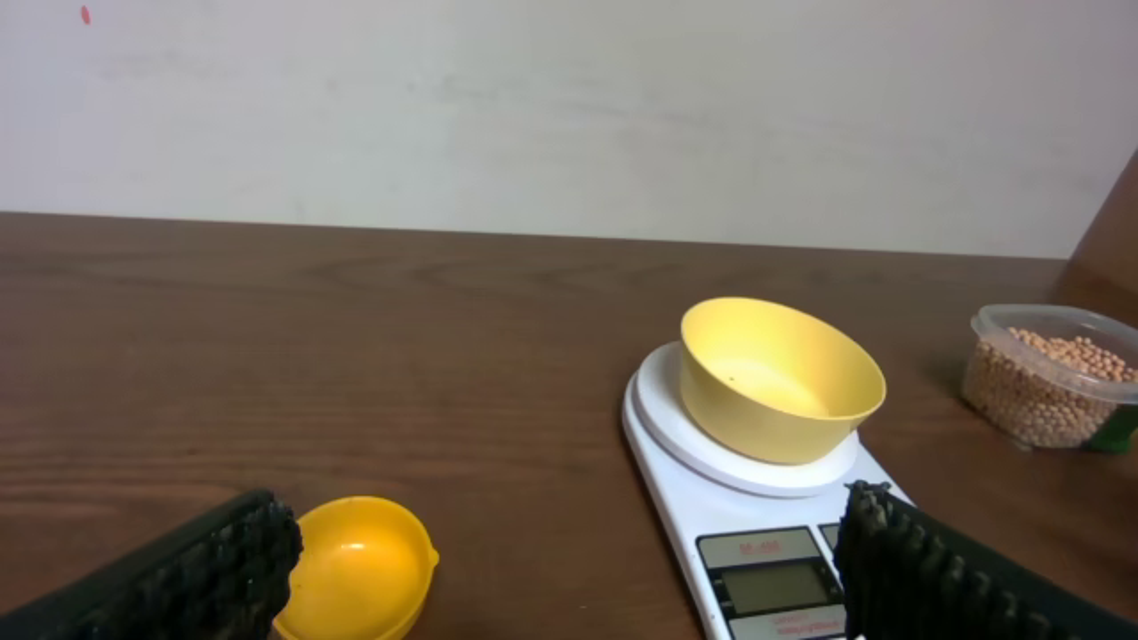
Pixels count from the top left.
Query: Would a ruler show the pale yellow bowl at [779, 381] as wider than 30 cm? Answer in JSON.
Result: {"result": false}
Query: In this image, which is closer: the white scale at [753, 512] or the pale yellow bowl at [779, 381]? Answer in JSON.
Result: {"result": "white scale"}
Query: Say how far the pale yellow bowl at [779, 381] is from the white scale at [753, 512]. Measure in centimetres. Answer in JSON.
Result: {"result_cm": 10.5}
